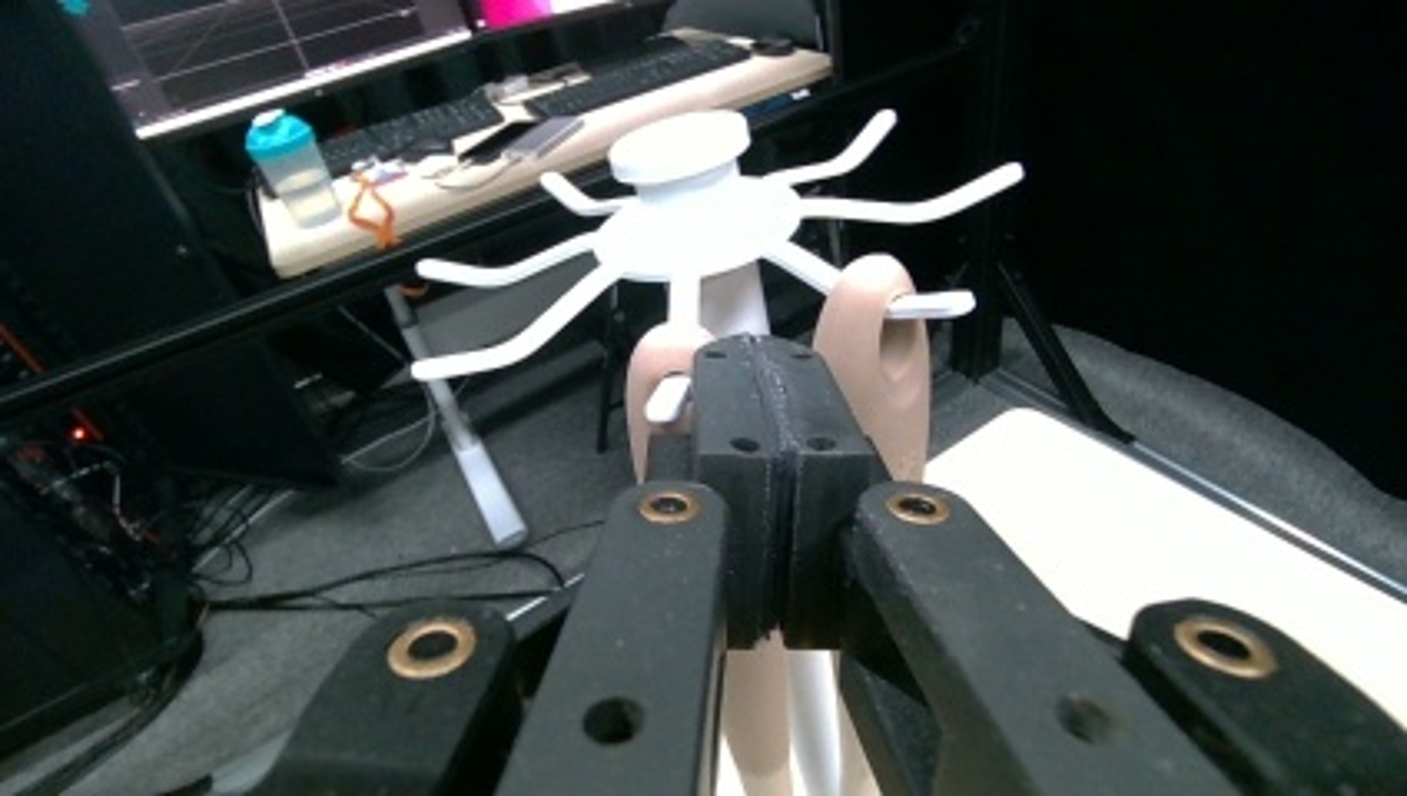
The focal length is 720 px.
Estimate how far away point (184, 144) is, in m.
1.268
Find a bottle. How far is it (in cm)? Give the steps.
Pixel: (280, 144)
Endpoints: (269, 184), (316, 153)
Size in the image = √((316 − 269)² + (184 − 153)²) = 56 px
Physical size ≈ 8.5 cm
Depth = focal length × physical size / size in the image = 720 × 8.5 / 56 = 109.3 cm
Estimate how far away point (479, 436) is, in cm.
185.0
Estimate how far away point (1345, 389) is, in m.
1.215
